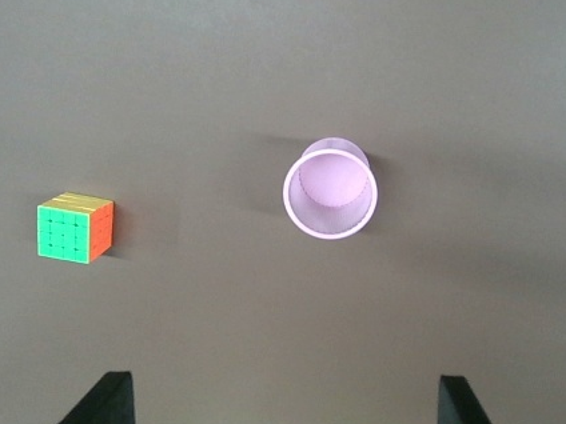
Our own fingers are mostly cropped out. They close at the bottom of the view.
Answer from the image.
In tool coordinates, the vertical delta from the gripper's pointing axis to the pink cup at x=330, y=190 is 5.0 cm up.
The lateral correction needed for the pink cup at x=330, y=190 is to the right.
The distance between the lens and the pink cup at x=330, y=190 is 58.6 cm.
